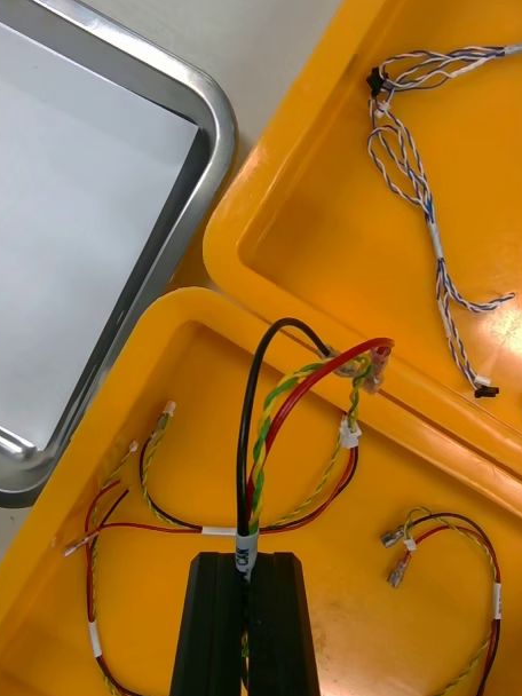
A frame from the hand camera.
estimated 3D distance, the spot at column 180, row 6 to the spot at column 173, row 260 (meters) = 0.15
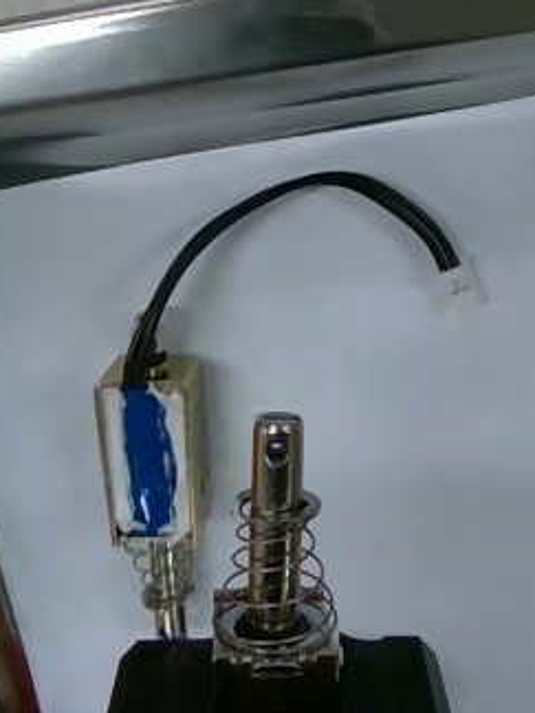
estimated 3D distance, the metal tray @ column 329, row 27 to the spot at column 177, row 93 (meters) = 0.02
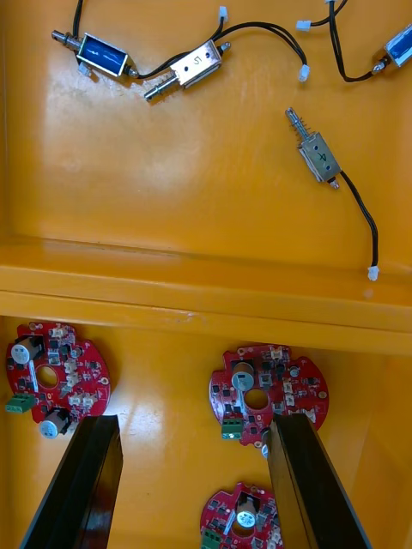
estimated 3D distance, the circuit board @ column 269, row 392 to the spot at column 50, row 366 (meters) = 0.17
